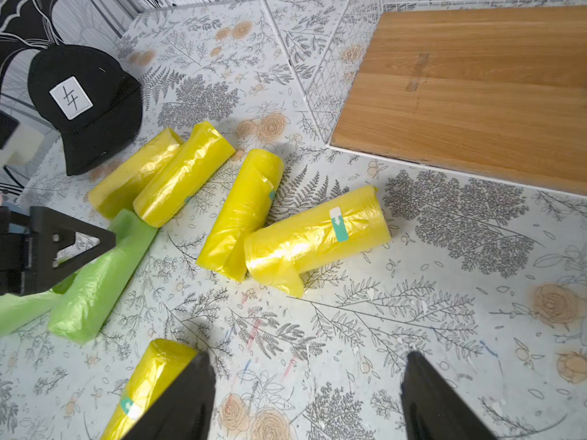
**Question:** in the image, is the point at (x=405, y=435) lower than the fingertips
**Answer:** yes

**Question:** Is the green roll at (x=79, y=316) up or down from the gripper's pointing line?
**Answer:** down

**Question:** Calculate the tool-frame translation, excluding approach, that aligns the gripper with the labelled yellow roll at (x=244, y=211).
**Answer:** left: 6.7 cm / down: 5.2 cm

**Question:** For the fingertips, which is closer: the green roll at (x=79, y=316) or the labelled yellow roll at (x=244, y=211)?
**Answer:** the labelled yellow roll

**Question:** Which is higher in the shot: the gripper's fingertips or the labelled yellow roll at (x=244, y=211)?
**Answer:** the labelled yellow roll at (x=244, y=211)

